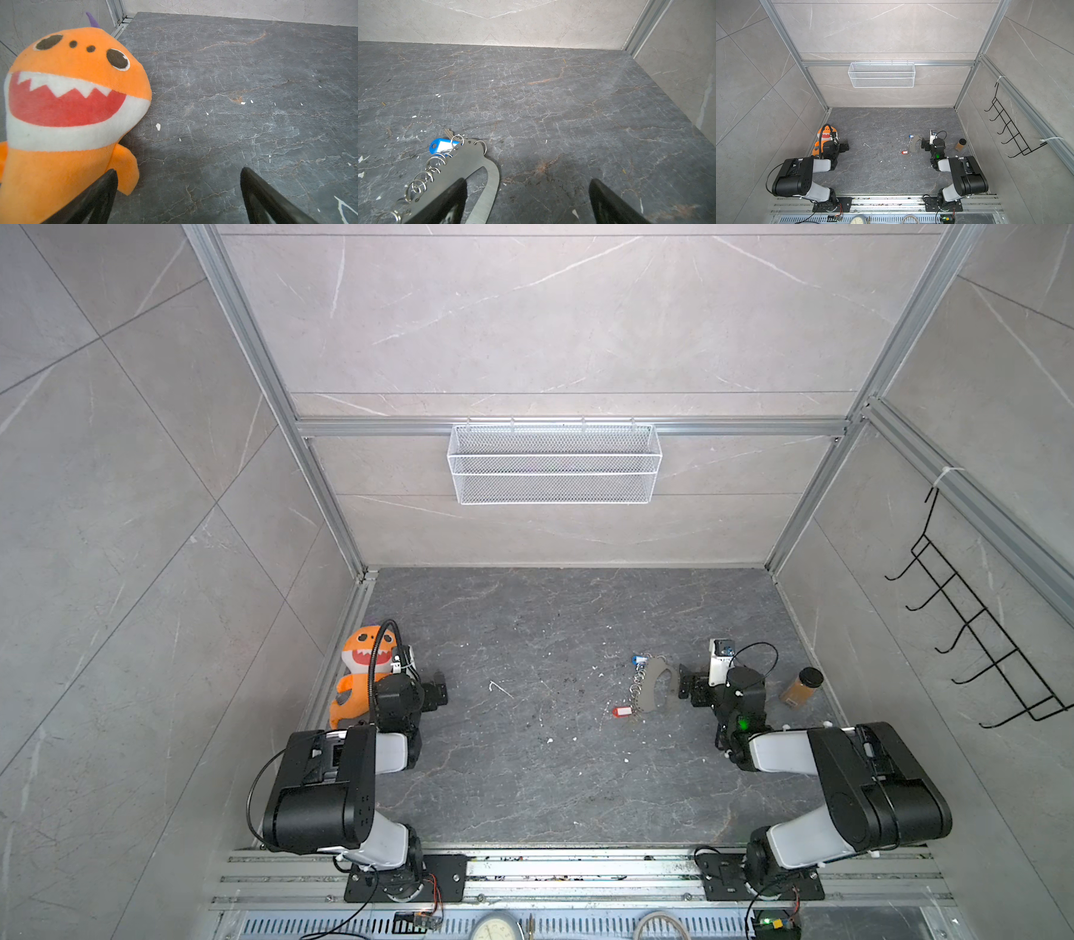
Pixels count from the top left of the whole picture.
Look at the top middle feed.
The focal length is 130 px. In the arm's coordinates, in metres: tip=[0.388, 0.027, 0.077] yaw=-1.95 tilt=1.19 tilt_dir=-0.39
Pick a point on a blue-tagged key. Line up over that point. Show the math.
Blue-tagged key: pixel (439, 146)
Going straight down, the gripper lands at: (526, 200)
Error right in the image ~ -0.122 m
Error up in the image ~ 0.060 m
Image right, in the arm's axes = (cos(yaw), sin(yaw)) = (cos(-1.95), sin(-1.95)) = (-0.370, -0.929)
Image up, in the arm's axes = (-sin(yaw), cos(yaw)) = (0.929, -0.370)
Move = error right * image right + error up * image up = -0.122 * (-0.370, -0.929) + 0.060 * (0.929, -0.370) = (0.101, 0.091) m
Target = tip + move = (0.388, 0.027) + (0.101, 0.091) = (0.489, 0.118) m
Distance to move = sqrt(0.101**2 + 0.091**2) = 0.136 m
Already lined up (within 0.02 m)? 0.136 >= 0.02, so no
